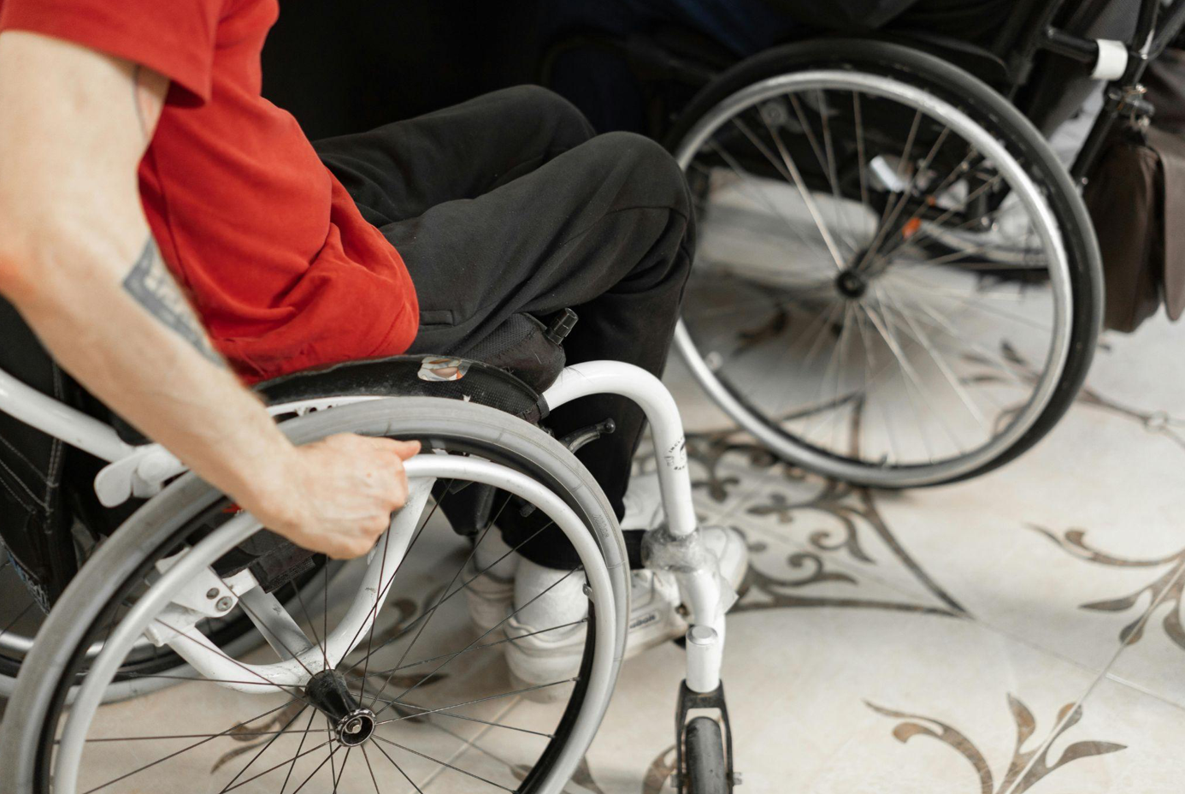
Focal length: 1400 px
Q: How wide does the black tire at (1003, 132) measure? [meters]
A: 0.49
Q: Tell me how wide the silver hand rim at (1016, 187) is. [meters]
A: 0.51
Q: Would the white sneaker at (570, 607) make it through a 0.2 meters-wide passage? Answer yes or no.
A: Yes.
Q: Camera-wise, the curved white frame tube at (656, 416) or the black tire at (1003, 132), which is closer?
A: curved white frame tube
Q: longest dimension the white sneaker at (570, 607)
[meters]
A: 0.28
